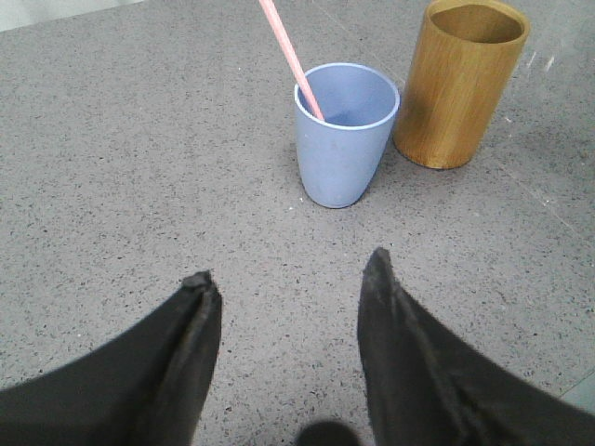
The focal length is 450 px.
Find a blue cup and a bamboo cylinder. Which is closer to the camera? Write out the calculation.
Blue cup: at (339, 148), depth ≈ 32.6 cm
Bamboo cylinder: at (466, 30), depth ≈ 40.3 cm
Compare the depths: 32.6 < 40.3
Closer: blue cup
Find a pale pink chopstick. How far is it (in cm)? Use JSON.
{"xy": [310, 99], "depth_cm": 34.5}
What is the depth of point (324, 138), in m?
0.323
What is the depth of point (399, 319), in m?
0.093
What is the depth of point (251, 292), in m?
0.349
